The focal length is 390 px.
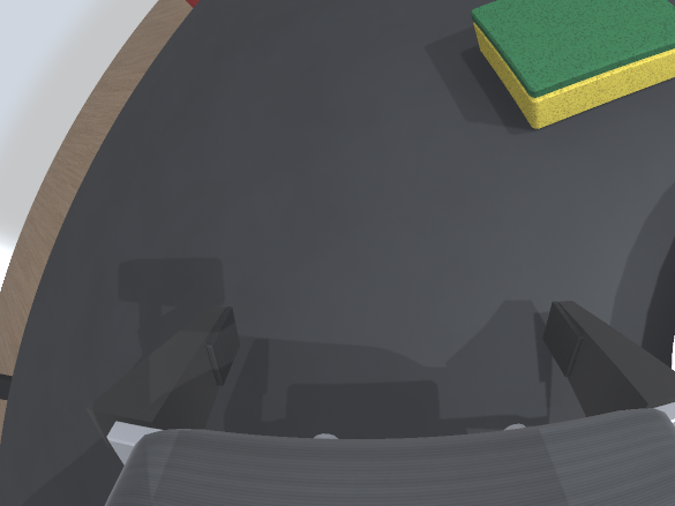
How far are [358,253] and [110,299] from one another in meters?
0.202

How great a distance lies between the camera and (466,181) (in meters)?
0.163

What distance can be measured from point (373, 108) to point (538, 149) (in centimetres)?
9.1

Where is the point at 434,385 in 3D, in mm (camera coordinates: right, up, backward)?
(37, -52, -142)

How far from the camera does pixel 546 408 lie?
4.72 inches

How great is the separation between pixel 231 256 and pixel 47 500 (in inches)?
12.25

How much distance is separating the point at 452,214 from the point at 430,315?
44 millimetres

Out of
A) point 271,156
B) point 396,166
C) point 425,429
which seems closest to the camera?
point 425,429

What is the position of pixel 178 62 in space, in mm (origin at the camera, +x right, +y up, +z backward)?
(-162, 190, -338)

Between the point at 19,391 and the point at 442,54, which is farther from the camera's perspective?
the point at 19,391

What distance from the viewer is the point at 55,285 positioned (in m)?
0.318

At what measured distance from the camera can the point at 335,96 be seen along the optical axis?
217 millimetres

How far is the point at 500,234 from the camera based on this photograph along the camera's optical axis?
5.86 inches

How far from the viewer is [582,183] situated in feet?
0.453

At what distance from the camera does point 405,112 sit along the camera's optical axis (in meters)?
0.190

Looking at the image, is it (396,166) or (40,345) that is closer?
(396,166)

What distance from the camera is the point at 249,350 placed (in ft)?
0.611
